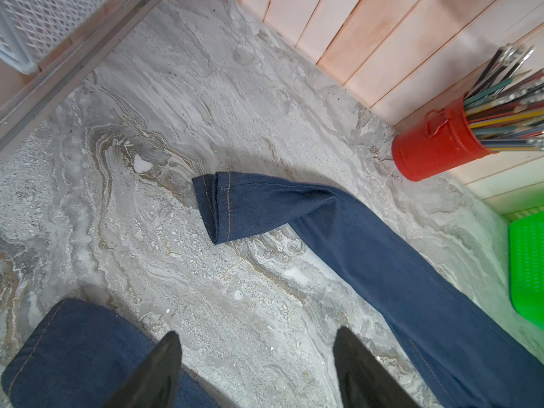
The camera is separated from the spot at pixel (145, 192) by 249mm.
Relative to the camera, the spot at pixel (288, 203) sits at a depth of 313mm.
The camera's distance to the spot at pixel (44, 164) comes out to 216mm.
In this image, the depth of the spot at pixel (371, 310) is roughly 336mm.
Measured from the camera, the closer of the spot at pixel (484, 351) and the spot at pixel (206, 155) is the spot at pixel (206, 155).
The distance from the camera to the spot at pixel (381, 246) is 371mm.
